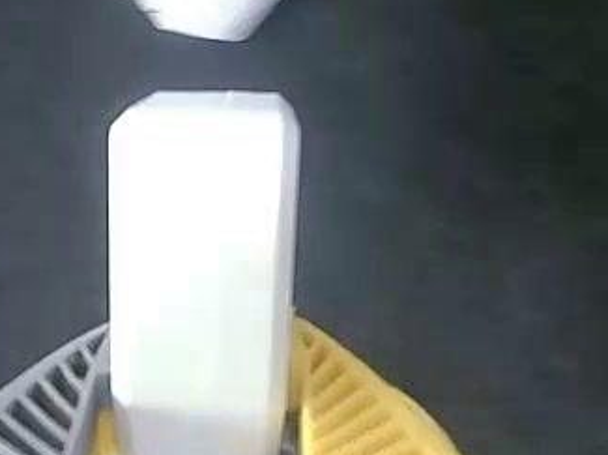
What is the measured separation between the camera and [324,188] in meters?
0.199

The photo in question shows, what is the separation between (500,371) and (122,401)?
0.299 feet

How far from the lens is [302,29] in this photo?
204mm

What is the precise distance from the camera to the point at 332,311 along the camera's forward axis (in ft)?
0.645

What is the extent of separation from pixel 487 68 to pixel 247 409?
100mm

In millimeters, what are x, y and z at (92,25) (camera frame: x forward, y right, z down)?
(250, -63, -61)

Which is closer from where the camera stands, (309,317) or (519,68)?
(519,68)

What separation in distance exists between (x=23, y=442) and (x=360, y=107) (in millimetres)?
119

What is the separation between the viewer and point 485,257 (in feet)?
0.577

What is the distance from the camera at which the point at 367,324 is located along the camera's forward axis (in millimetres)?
191

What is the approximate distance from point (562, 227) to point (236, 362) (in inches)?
3.42

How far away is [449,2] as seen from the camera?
182 mm

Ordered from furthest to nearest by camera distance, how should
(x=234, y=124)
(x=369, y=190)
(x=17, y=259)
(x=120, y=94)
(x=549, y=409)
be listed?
(x=17, y=259) > (x=120, y=94) > (x=369, y=190) > (x=549, y=409) > (x=234, y=124)

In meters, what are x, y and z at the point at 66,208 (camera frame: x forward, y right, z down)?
(0.256, -0.073, -0.006)

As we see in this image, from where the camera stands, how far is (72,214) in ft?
0.834

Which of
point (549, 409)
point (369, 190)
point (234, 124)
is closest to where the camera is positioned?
point (234, 124)

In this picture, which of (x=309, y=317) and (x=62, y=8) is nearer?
(x=309, y=317)

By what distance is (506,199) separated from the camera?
174mm

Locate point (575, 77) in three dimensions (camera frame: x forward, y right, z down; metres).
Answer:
(0.167, 0.050, -0.028)

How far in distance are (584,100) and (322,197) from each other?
0.060 metres

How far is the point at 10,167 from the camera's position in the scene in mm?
274

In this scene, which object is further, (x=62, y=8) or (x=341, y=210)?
(x=62, y=8)

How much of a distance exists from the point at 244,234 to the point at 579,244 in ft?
0.285
